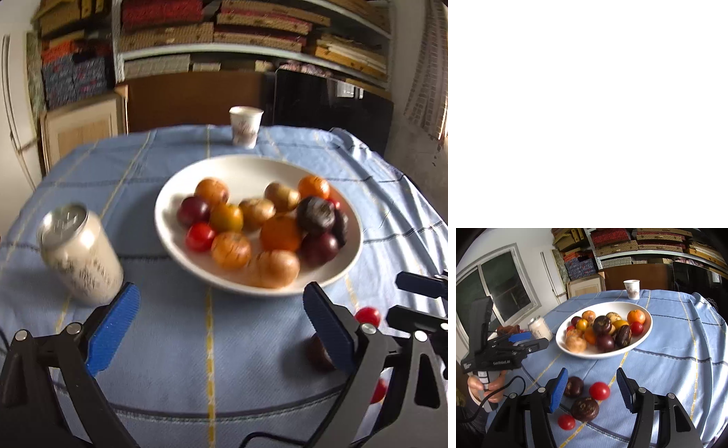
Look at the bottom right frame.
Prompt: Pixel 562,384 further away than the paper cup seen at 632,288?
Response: nope

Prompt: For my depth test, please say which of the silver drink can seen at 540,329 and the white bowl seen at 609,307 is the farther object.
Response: the white bowl

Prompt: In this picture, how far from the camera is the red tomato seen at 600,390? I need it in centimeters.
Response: 14.1 cm

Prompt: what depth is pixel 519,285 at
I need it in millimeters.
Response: 1012 mm

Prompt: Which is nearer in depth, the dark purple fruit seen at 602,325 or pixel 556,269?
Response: the dark purple fruit seen at 602,325

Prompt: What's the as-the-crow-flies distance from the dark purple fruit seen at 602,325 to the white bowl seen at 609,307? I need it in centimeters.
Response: 18.8 cm

